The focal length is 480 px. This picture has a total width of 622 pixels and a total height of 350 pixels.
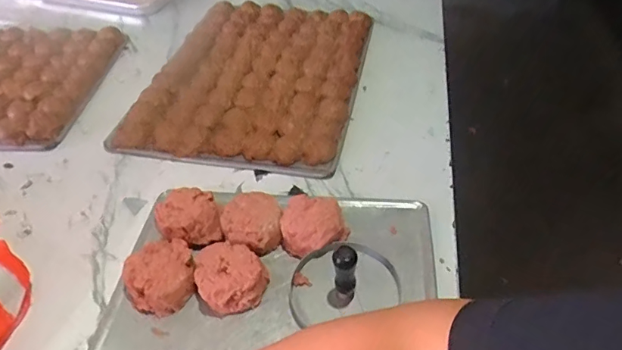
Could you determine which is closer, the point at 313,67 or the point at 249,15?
the point at 313,67

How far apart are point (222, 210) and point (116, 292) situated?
138 millimetres

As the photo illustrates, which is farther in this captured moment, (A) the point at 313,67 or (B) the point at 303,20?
(B) the point at 303,20

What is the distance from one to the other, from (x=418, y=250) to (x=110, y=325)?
0.325m

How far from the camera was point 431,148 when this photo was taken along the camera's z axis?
64.0 centimetres

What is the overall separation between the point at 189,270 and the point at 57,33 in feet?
2.046

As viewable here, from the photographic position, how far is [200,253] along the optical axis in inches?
19.78

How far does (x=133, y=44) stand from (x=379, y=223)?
60.9 centimetres

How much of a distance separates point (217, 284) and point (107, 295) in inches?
5.16

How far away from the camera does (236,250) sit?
0.497 metres

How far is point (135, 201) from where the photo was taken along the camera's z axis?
600 millimetres

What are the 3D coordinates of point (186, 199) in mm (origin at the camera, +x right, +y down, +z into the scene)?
(-144, 28, 555)

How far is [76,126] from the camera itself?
692 millimetres

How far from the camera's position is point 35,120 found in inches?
27.39

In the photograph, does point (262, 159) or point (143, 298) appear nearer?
point (143, 298)

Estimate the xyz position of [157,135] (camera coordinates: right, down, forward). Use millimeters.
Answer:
(-210, -54, 659)

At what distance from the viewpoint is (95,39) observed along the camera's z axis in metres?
0.857

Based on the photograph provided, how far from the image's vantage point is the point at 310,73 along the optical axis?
28.81 inches

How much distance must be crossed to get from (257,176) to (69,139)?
0.922 feet

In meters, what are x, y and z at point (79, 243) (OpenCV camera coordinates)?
(-0.269, 0.079, 0.557)

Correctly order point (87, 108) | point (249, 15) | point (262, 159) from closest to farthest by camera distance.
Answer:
point (262, 159), point (87, 108), point (249, 15)

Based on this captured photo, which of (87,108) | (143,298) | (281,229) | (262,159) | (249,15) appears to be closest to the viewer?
(143,298)

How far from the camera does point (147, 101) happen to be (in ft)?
2.323
